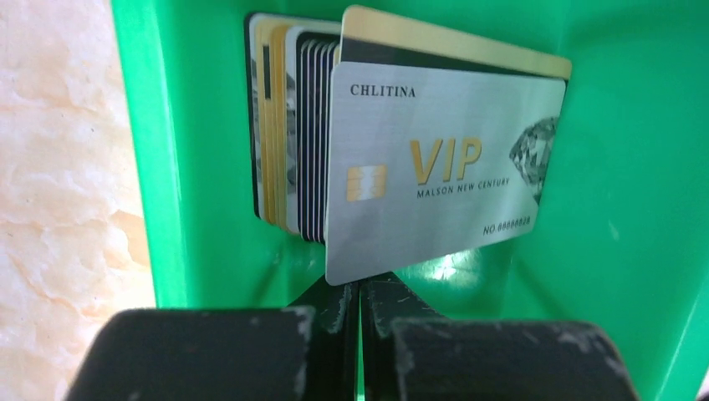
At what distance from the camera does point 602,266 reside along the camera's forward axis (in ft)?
0.340

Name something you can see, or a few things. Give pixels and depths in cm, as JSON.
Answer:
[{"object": "gold card", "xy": [451, 42], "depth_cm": 8.9}, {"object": "silver VIP credit card", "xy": [435, 175], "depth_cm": 10.0}]

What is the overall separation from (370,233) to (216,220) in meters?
0.038

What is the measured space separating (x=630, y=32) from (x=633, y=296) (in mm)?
71

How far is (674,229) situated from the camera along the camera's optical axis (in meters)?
0.084

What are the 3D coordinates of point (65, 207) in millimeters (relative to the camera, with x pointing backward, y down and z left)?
(-154, 3, 128)

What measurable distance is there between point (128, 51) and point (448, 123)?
7.2 cm

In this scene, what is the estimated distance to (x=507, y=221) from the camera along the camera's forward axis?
123 millimetres

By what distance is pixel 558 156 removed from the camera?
12.1cm

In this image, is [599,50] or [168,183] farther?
[599,50]

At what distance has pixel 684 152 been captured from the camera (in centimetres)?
8.2

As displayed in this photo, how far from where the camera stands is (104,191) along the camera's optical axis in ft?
0.497

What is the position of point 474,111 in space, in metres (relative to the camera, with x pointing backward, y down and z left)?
(-0.100, -0.025, -0.032)

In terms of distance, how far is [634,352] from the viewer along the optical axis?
94 millimetres

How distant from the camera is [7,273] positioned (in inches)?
6.53

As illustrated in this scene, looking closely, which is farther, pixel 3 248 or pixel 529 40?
pixel 3 248

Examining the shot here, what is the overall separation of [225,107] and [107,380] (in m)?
0.065
